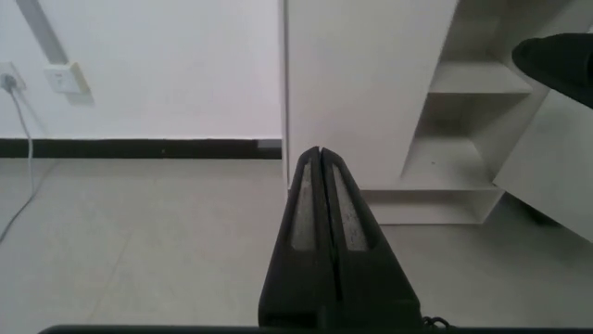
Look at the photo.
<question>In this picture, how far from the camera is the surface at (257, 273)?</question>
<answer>22.9 in.</answer>
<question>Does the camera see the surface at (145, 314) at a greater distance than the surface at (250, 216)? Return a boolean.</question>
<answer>False</answer>
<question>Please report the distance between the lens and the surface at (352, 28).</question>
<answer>15.4 in.</answer>
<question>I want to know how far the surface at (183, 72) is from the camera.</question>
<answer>26.2 in.</answer>
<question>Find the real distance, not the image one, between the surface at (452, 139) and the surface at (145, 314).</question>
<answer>27.7 in.</answer>
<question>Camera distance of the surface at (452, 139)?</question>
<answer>26.3 in.</answer>
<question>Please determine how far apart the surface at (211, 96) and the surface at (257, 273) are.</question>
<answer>16.1 in.</answer>
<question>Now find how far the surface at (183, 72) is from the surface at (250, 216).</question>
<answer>13.8 in.</answer>
